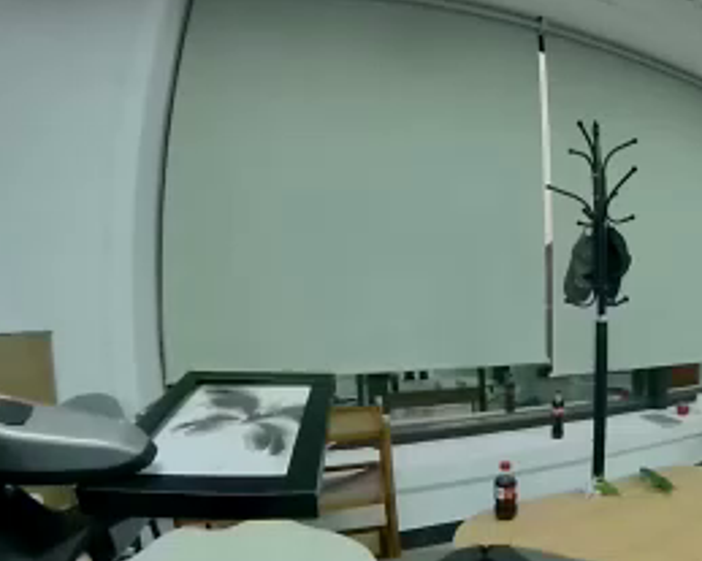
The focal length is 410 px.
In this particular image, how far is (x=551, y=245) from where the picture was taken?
187.8cm

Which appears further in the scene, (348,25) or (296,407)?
(348,25)

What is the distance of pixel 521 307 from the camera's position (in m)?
1.850

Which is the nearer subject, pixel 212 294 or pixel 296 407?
pixel 296 407

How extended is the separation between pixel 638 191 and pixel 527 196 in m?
0.725

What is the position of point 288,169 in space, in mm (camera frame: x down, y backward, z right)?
(-477, -1855, -278)

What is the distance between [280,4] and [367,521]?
2.332 meters

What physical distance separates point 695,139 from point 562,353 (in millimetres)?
1728

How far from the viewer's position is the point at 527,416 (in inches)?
75.84

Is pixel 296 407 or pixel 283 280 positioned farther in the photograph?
pixel 283 280

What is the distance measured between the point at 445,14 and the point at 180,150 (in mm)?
1409

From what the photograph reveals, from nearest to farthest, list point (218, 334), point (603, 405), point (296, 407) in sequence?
point (296, 407), point (603, 405), point (218, 334)

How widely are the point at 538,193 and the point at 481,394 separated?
42.75 inches

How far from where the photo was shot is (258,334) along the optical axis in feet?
5.892

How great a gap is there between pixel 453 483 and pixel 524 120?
179.1 cm

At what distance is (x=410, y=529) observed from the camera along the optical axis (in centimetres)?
154.8

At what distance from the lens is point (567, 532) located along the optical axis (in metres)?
0.779

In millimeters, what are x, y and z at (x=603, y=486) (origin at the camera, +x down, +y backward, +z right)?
(604, -936, 706)

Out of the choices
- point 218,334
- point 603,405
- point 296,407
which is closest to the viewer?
point 296,407

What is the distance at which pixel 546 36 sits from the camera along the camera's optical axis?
1.968m

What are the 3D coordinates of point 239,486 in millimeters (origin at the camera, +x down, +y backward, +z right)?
(87, -172, -53)

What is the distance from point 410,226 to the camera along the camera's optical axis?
6.087ft

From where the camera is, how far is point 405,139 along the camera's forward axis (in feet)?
6.190
